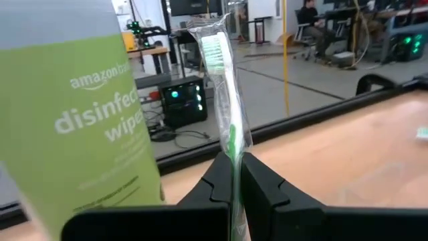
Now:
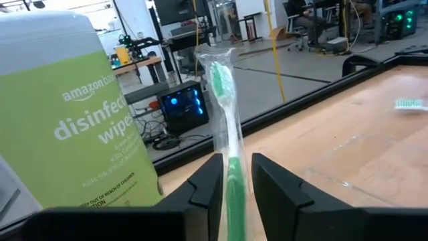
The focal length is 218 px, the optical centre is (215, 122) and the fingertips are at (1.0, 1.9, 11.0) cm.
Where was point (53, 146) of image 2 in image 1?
[52, 140]
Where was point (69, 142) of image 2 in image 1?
[71, 137]
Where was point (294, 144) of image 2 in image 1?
[306, 161]
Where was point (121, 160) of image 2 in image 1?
[126, 161]
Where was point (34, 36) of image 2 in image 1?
[47, 8]
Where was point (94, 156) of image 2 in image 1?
[97, 155]
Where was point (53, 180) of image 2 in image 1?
[47, 178]
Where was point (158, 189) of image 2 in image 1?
[160, 195]
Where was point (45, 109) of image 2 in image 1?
[48, 96]
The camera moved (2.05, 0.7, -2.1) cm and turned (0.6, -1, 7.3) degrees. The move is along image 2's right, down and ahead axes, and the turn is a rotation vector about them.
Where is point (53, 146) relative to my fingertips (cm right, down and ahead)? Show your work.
In image 1: (52, 140)
Lens distortion: small
Without the rotation = (52, 140) rotated by (-0.6, 1, -7.3) degrees = (61, 162)
Parallax in y = 162 − 146 = 16 px
Pixels from centre = 162 − 122 = 40 px
Depth = (focal length × move down − pixels from centre × move ahead) ÷ parallax = (218 × 0.7 − 40 × (-2.1)) ÷ 16 = (152.6 − (-84)) ÷ 16 = 236.6 ÷ 16 = 14.8 cm
Right of the camera ≈ -11.2 cm
Down from the camera ≈ 1.7 cm
From the fingertips = (right, down, depth) − fingertips = (-11.2, 1.7, 14.8) − (1.0, 1.9, 11.0) = (-12.2, -0.2, 3.8) cm
Would closing now pinch that exact spot? no
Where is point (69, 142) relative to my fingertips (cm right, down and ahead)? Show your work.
In image 1: (71, 137)
Lens distortion: small
Without the rotation = (71, 137) rotated by (-0.6, 1, -7.3) degrees = (79, 157)
Parallax in y = 157 − 142 = 15 px
Pixels from centre = 157 − 122 = 35 px
Depth = (focal length × move down − pixels from centre × move ahead) ÷ parallax = (218 × 0.7 − 35 × (-2.1)) ÷ 15 = (152.6 − (-73.5)) ÷ 15 = 226.1 ÷ 15 = 15.1 cm
Right of the camera ≈ -10.3 cm
Down from the camera ≈ 1.4 cm
From the fingertips = (right, down, depth) − fingertips = (-10.3, 1.4, 15.1) − (1.0, 1.9, 11.0) = (-11.3, -0.5, 4.1) cm
Would closing now pinch that exact spot? no
